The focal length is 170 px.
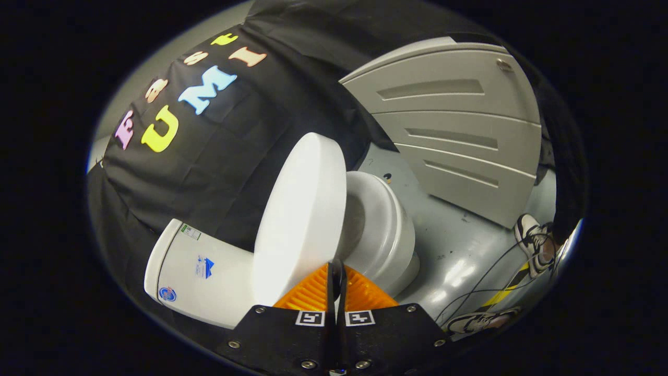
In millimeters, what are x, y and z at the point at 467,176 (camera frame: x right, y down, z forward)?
(273, -44, 287)

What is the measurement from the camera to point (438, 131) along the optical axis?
0.247 m

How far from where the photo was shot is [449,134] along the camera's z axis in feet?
0.757

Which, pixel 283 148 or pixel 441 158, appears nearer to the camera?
pixel 441 158

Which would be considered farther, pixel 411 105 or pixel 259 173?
pixel 259 173

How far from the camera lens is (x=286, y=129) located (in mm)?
878

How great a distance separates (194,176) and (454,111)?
1164 millimetres

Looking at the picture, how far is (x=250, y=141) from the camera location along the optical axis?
819 mm

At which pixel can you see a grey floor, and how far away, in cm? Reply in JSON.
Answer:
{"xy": [459, 250], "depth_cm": 38.8}

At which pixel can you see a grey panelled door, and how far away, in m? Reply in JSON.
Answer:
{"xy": [459, 130], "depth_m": 0.203}

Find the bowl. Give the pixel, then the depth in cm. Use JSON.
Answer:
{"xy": [386, 234], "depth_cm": 21.2}

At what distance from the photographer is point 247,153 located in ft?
2.743

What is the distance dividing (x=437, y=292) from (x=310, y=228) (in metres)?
0.480

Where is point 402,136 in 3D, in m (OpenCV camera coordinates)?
(0.145, -0.153, 0.349)

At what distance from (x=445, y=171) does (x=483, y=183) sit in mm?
103

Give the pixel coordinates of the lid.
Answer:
(303,208)

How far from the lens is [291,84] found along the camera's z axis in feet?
2.590

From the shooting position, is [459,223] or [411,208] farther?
[411,208]

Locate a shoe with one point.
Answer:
(532, 239)

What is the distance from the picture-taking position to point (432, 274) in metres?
0.398

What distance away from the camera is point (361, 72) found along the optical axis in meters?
0.222

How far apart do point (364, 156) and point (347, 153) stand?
123 mm
